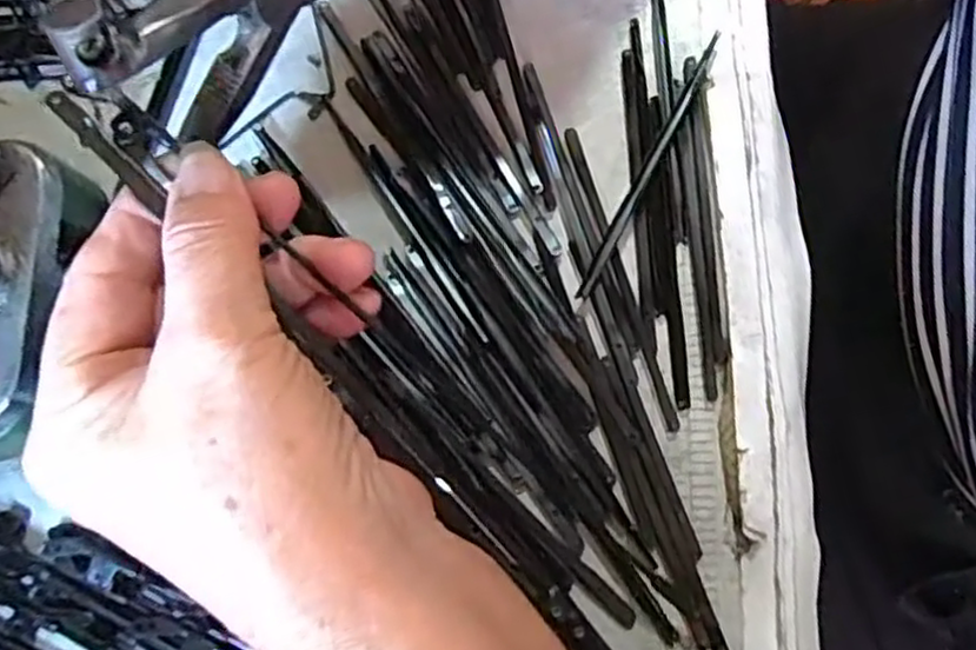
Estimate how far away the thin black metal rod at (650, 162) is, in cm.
25.3
